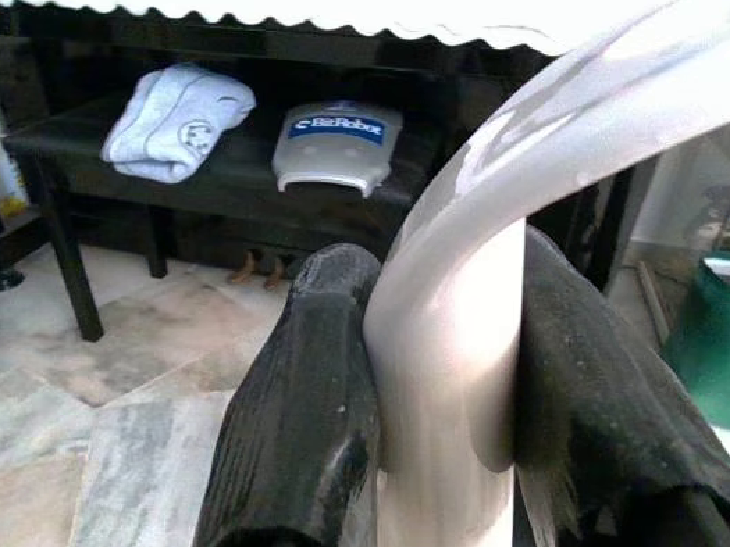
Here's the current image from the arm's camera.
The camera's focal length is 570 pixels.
Euclidean distance the spot at pixel (73, 456) to the spot at pixel (134, 506) (cm): 15.4
depth at the spot at pixel (6, 435) (cm): 94.3
measured depth of the spot at pixel (241, 103) (cm): 89.7
larger camera distance the spot at pixel (134, 506) or the spot at pixel (17, 358): spot at pixel (17, 358)
